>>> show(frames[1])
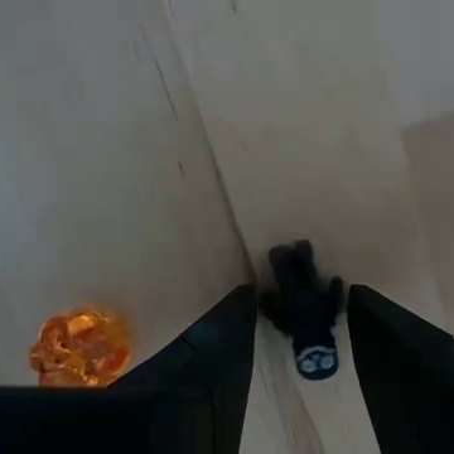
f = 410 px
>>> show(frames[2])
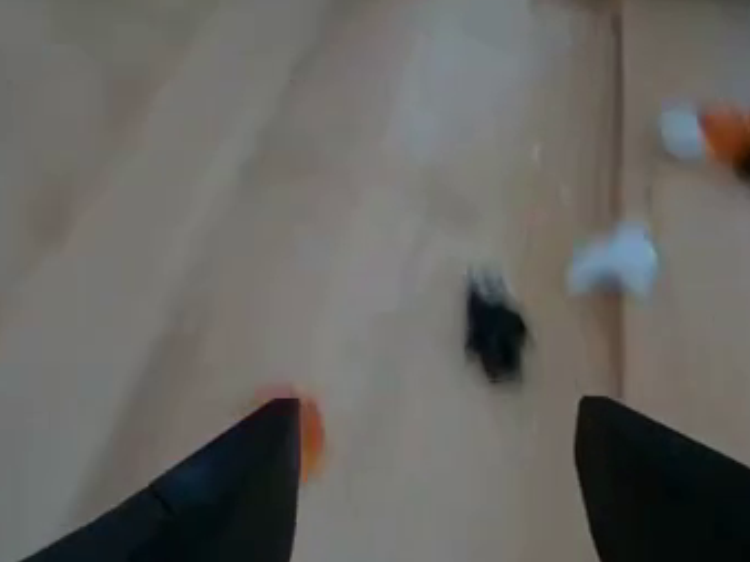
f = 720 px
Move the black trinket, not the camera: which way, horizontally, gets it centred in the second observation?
left

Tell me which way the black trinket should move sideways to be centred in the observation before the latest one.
left

